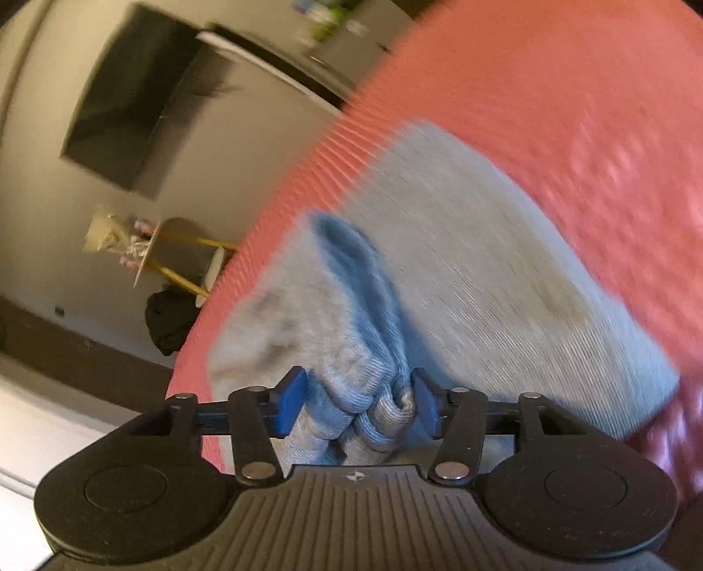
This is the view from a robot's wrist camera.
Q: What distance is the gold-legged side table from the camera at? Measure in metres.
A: I'd estimate 1.899 m.
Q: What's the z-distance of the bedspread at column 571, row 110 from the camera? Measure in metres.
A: 0.163 m.
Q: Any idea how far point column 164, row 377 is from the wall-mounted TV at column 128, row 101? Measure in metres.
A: Approximately 2.207 m.
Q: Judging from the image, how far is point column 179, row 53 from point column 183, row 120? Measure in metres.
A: About 0.404 m.
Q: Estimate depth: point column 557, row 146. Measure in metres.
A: 0.167 m, roughly.
